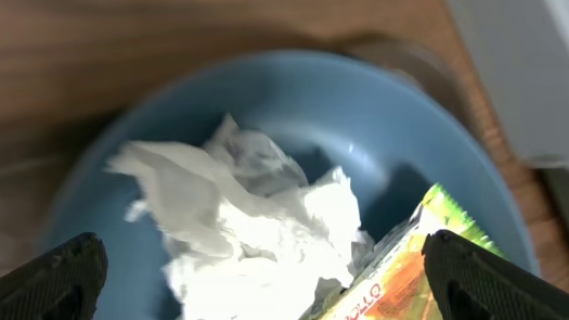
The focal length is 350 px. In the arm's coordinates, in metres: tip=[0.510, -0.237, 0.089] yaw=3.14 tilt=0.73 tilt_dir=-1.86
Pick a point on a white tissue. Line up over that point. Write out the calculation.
White tissue: pixel (258, 238)
Where the gripper would land: (233, 238)
Gap right in the picture ~ 0.011 m
Gap up in the picture ~ 0.000 m
Picture right, in the arm's axes = (cos(yaw), sin(yaw)) = (cos(3.14), sin(3.14)) = (-1.000, 0.002)
Picture up, in the arm's axes = (-sin(yaw), cos(yaw)) = (-0.002, -1.000)
Move = gap right * picture right + gap up * picture up = 0.011 * (-1.000, 0.002) + 0.000 * (-0.002, -1.000) = (-0.011, 0.000) m
Target = tip + move = (0.510, -0.237) + (-0.011, 0.000) = (0.499, -0.237) m
Length of the move = sqrt((-0.011)**2 + 0.000**2) = 0.011 m
Lined up before the move (within 0.02 m)? 0.011 < 0.02, so yes
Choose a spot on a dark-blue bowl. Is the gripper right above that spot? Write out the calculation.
Dark-blue bowl: pixel (343, 115)
Where the gripper would land: (233, 238)
Gap right in the picture ~ 0.056 m
Gap up in the picture ~ 0.057 m
Picture right, in the arm's axes = (cos(yaw), sin(yaw)) = (cos(3.14), sin(3.14)) = (-1.000, 0.002)
Picture up, in the arm's axes = (-sin(yaw), cos(yaw)) = (-0.002, -1.000)
Move = gap right * picture right + gap up * picture up = 0.056 * (-1.000, 0.002) + 0.057 * (-0.002, -1.000) = (-0.056, -0.057) m
Target = tip + move = (0.510, -0.237) + (-0.056, -0.057) = (0.454, -0.294) m
Length of the move = sqrt((-0.056)**2 + (-0.057)**2) = 0.080 m
Lined up (within 0.02 m)? 0.080 >= 0.02, so no
